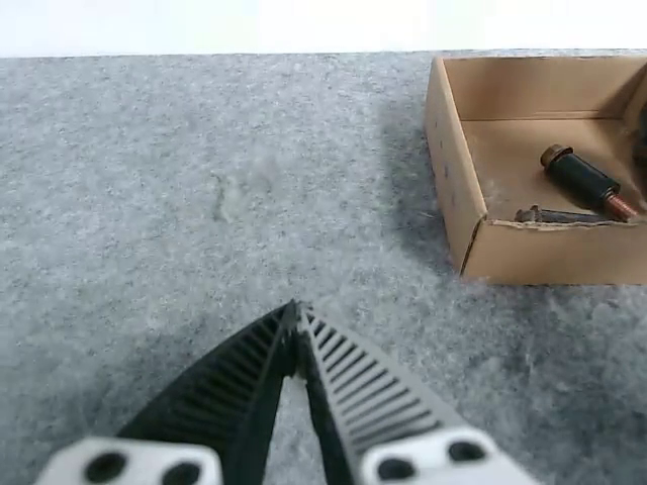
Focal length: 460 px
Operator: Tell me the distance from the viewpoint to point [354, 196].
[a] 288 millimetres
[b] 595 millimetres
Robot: a
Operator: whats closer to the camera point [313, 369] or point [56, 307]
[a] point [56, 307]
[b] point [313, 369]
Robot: b
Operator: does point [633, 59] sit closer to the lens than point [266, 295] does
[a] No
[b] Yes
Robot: a
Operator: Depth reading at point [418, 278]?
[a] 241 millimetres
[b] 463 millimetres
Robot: a
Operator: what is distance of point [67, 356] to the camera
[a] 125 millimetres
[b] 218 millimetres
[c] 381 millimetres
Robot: b
